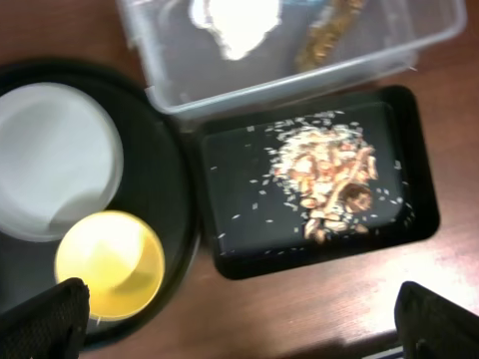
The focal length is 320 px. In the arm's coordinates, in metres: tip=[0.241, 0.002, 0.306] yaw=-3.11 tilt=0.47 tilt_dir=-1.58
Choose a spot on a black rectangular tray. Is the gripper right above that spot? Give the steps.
Black rectangular tray: pixel (254, 220)
Spot straight below the gripper: (236, 216)
Gap right in the picture ~ 0.024 m
Gap up in the picture ~ -0.006 m
Picture right, in the arm's axes = (cos(yaw), sin(yaw)) = (cos(-3.11), sin(-3.11)) = (-1.000, -0.032)
Picture up, in the arm's axes = (-sin(yaw), cos(yaw)) = (0.032, -1.000)
Move = gap right * picture right + gap up * picture up = 0.024 * (-1.000, -0.032) + (-0.006) * (0.032, -1.000) = (-0.024, 0.005) m
New position = tip + move = (0.241, 0.002) + (-0.024, 0.005) = (0.217, 0.007) m
Length of the move = sqrt((-0.024)**2 + 0.005**2) = 0.025 m
Lined up (within 0.02 m)? 0.025 >= 0.02, so no
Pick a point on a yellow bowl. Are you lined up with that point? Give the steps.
Yellow bowl: pixel (110, 255)
Spot straight below the gripper: (236, 216)
Gap right in the picture ~ -0.155 m
Gap up in the picture ~ -0.049 m
Picture right, in the arm's axes = (cos(yaw), sin(yaw)) = (cos(-3.11), sin(-3.11)) = (-1.000, -0.032)
Picture up, in the arm's axes = (-sin(yaw), cos(yaw)) = (0.032, -1.000)
Move = gap right * picture right + gap up * picture up = -0.155 * (-1.000, -0.032) + (-0.049) * (0.032, -1.000) = (0.153, 0.054) m
New position = tip + move = (0.241, 0.002) + (0.153, 0.054) = (0.394, 0.056) m
Length of the move = sqrt(0.153**2 + 0.054**2) = 0.162 m
Lined up (within 0.02 m)? 0.162 >= 0.02, so no
